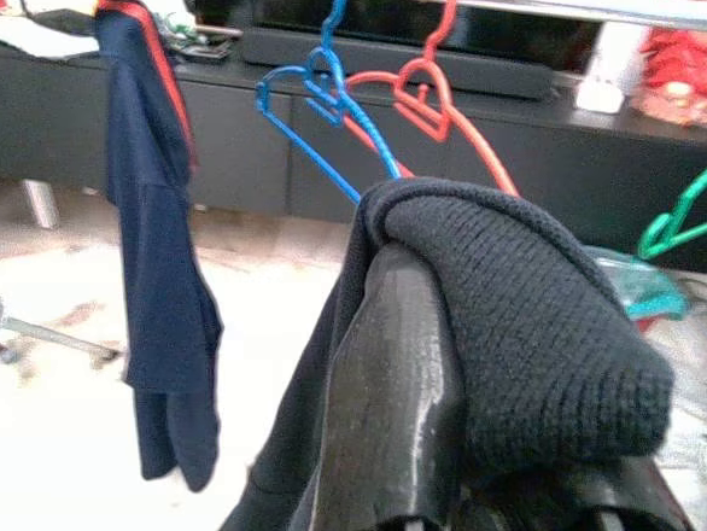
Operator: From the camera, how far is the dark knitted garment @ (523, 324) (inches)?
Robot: 2.3 in
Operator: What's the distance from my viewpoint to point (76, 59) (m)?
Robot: 1.047 m
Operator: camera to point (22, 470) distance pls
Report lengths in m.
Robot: 0.868 m
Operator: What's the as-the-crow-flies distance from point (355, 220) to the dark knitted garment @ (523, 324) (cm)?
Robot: 4.7 cm
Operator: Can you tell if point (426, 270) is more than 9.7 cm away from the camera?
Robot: Nope
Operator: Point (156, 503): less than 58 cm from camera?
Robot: Nope
